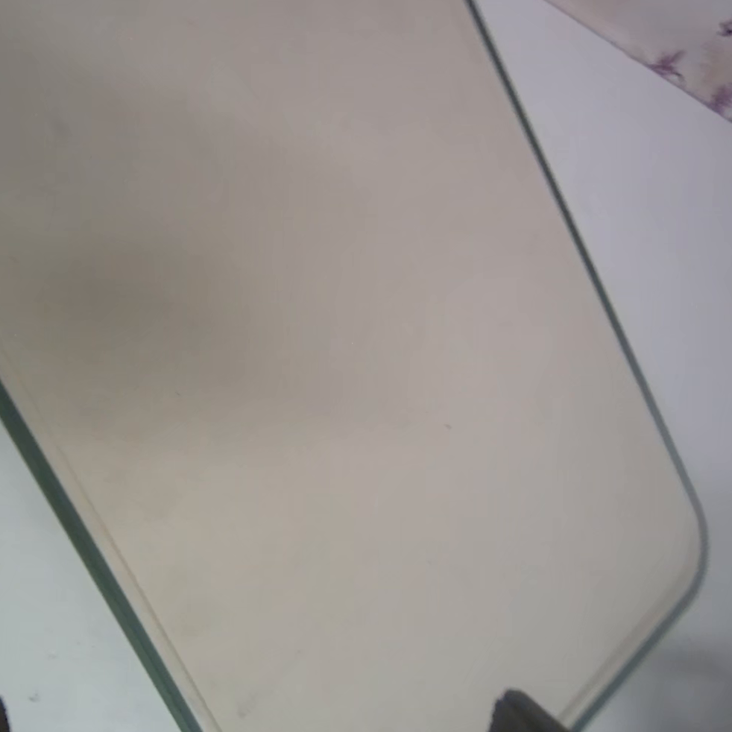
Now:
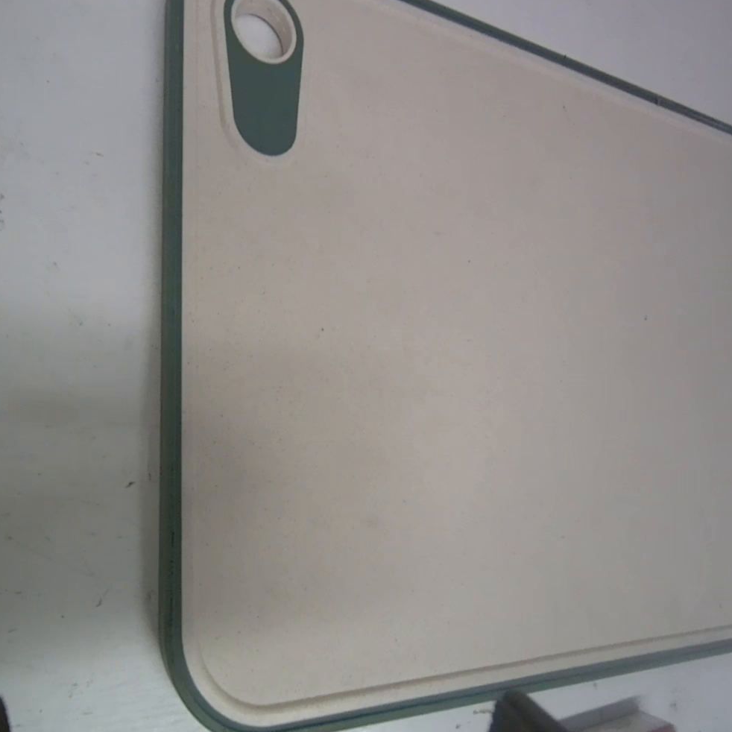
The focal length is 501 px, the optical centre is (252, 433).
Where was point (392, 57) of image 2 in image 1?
[449, 628]
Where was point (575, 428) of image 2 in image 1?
out of view
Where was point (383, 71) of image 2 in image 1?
[438, 646]
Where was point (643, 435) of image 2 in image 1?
out of view
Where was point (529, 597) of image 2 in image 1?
out of view
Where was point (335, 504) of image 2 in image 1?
out of view
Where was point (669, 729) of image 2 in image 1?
out of view
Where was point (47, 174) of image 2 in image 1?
out of view
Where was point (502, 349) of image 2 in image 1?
out of view
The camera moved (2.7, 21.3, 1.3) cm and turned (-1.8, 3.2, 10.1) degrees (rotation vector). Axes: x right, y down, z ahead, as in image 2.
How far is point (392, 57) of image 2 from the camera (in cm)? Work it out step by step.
Match in image 1: (449, 628)
Lens distortion: small, but non-square pixels can throw off triangulation
Depth ≈ 21.8 cm
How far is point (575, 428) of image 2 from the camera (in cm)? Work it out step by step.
Match in image 1: out of view, so can't triangulate
Depth ≈ 23.4 cm
